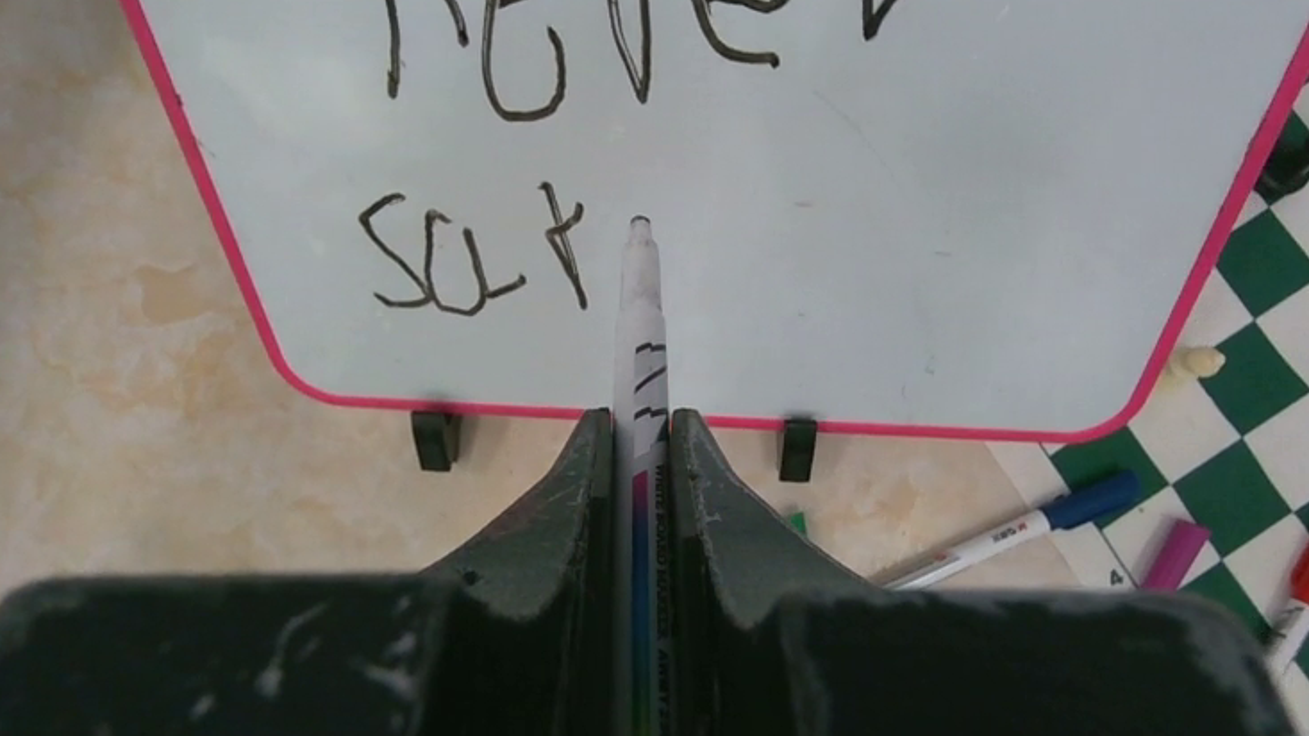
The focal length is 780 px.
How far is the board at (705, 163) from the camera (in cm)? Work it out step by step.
Actual size: about 34.9 cm
Edges: (188, 163), (1258, 163)
Size in the image = 1258 - 188 = 1070 px
Distance = focal length * actual size / size in the image = 780 * 34.9 / 1070 = 25.4 cm
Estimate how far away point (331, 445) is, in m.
0.350
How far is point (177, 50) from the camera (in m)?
0.241
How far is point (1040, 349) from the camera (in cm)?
28.6
